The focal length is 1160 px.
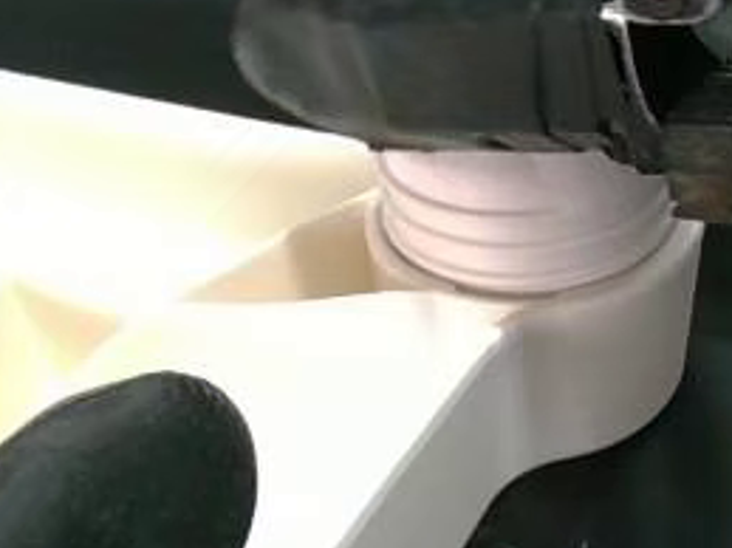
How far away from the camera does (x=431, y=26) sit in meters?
0.127

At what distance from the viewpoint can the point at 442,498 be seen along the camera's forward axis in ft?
0.500

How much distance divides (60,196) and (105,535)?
147mm

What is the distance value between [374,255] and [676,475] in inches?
2.33

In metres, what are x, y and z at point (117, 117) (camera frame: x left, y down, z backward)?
(0.042, -0.026, -0.203)

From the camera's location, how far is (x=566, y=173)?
15.1 centimetres

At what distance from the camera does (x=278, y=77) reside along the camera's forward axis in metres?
0.148

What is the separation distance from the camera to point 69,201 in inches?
8.41

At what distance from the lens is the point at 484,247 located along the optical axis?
0.159m

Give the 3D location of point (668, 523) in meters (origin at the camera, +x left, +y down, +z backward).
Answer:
(-0.046, 0.038, -0.171)

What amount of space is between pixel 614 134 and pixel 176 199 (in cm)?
9.9

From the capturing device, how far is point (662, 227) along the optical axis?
165 mm

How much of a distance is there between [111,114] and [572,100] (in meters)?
0.106

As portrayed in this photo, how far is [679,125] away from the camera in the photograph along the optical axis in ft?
0.366

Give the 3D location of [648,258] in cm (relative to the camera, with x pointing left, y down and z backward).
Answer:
(-4.1, -0.2, -16.5)

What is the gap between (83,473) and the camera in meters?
0.076

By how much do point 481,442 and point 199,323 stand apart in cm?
4.4
